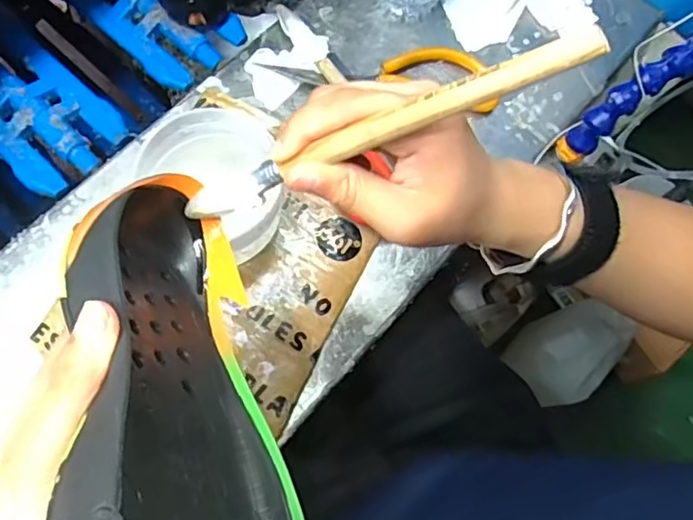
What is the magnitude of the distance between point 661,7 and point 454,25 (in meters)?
0.200

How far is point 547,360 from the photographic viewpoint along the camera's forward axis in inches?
41.15

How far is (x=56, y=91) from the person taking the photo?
1.608 feet

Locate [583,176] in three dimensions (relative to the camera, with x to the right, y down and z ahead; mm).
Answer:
(116, -41, 297)

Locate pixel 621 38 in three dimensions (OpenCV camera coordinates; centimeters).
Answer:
(25.4, -20.6, 55.6)

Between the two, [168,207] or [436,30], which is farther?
[436,30]

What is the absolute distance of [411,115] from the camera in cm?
21.4

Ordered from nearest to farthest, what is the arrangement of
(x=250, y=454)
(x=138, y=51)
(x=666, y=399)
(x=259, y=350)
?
(x=250, y=454), (x=259, y=350), (x=138, y=51), (x=666, y=399)

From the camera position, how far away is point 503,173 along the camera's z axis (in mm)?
274

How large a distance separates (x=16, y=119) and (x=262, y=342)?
11.33 inches

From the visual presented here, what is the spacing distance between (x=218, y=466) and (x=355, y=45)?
0.386 metres

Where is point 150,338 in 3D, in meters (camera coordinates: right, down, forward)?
(-0.078, 0.031, 0.235)

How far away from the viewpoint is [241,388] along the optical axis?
25.5 cm

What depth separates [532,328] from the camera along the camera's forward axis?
115.6cm

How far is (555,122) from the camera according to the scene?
0.509 meters

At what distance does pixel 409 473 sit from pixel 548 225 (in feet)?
0.630

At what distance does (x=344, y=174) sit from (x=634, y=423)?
4.309ft

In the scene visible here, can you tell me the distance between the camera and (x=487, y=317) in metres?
1.184

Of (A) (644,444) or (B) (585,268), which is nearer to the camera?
(B) (585,268)

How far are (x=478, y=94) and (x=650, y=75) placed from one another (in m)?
0.302

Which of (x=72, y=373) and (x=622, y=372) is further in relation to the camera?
(x=622, y=372)

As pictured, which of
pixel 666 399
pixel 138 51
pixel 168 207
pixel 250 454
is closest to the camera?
pixel 250 454

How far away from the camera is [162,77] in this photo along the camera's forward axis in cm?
51.2
